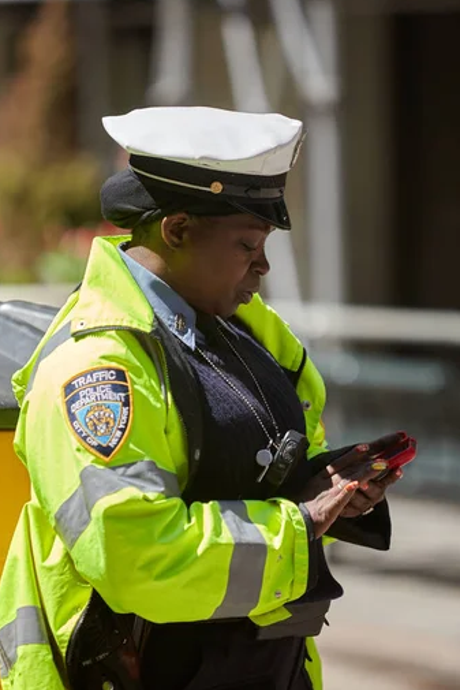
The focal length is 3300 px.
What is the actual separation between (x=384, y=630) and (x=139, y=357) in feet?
28.6

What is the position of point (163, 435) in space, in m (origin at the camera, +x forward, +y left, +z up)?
(4.89, 0.10, -0.13)

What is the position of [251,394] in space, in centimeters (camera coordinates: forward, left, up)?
(528, -3, -8)

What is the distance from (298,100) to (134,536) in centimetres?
1344

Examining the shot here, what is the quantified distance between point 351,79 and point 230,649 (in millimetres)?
17043

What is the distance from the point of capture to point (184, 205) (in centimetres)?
509

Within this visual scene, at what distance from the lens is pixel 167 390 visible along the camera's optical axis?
494 centimetres

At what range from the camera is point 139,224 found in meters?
5.26

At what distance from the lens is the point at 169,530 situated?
15.5ft

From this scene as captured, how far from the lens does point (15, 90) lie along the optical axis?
22634 mm

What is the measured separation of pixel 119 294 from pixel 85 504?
0.44 m

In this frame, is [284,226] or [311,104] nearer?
[284,226]

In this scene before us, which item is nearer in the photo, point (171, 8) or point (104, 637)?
point (104, 637)

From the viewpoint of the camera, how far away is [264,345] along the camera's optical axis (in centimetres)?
581

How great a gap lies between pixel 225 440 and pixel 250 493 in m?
0.11

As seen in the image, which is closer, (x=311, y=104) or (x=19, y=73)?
(x=311, y=104)

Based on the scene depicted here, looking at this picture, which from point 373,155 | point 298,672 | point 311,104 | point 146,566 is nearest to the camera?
point 146,566

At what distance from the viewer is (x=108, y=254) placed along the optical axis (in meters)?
5.20

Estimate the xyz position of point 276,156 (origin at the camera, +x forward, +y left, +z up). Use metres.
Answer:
(5.11, -0.07, 0.29)

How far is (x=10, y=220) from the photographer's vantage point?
69.5 ft

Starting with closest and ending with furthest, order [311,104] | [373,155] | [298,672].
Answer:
[298,672] < [311,104] < [373,155]

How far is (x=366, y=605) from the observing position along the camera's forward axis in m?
14.4

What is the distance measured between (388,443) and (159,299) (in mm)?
431
